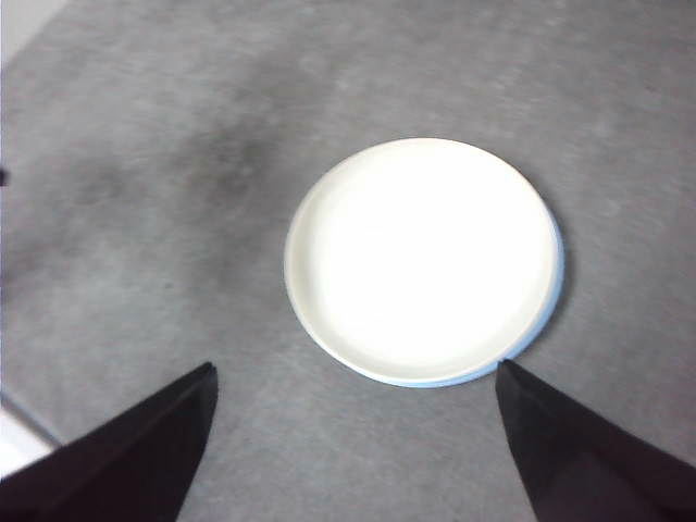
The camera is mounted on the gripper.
Q: L/R offset to the white plate seen at column 424, row 250 from the tips, in millimetres?
A: right by 55 millimeters
Q: Could you estimate how far the white plate seen at column 424, row 250 is from the camera, in millimetres?
A: 402 millimeters
